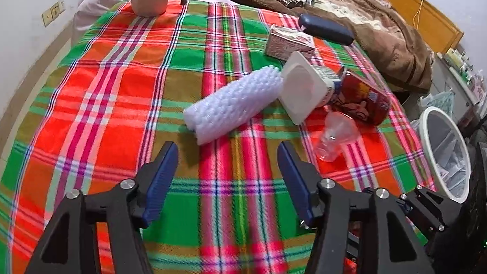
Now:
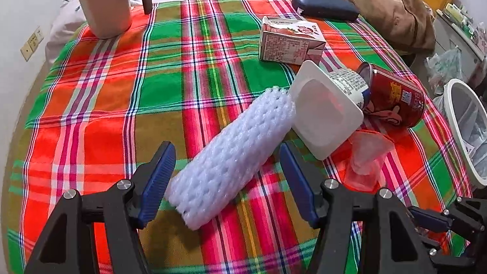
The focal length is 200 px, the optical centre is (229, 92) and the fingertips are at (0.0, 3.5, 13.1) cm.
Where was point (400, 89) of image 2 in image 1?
[368, 89]
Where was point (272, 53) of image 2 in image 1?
[273, 50]
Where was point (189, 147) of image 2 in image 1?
[204, 93]
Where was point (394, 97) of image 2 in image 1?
[362, 94]
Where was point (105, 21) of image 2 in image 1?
[147, 2]
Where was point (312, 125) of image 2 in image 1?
[293, 99]
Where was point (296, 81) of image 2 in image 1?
[286, 65]
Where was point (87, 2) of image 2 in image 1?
out of view
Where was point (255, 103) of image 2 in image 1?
[256, 71]
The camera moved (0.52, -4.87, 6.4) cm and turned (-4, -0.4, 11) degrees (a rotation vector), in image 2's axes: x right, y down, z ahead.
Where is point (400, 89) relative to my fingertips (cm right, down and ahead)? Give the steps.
Same point in image 1: (368, 89)
Lens distortion: too large to triangulate
Depth by eye: about 14.1 cm
Right of the camera: about 16.6 cm
Down from the camera: about -0.3 cm
From the fingertips = (right, down, depth) - fingertips = (16.6, -0.3, 14.1) - (0.0, 3.5, 13.1) = (16.6, -3.8, 1.0) cm
Is that point where the fingertips would close? no
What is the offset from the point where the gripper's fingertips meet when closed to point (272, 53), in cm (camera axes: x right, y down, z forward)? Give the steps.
Same point in image 1: (273, 50)
Lens distortion: small
Without the rotation = (273, 50) rotated by (4, 0.4, -11) degrees = (265, 27)
Shift in y = 27 - 53 = -26 px
Pixels from centre = 27 - 92 = -65 px
Depth = (focal length * move down - pixels from centre * move ahead) / shift = (200 * (-4.87) - (-65) * 6.4) / (-26) = (-974 - (-416)) / (-26) = -558 / (-26) = 21.5 cm
Right of the camera: about 4.7 cm
Down from the camera: about -4.4 cm
From the fingertips = (right, down, depth) - fingertips = (4.7, -4.4, 21.5) - (0.0, 3.5, 13.1) = (4.7, -7.9, 8.4) cm
Is that point where the fingertips would close? no
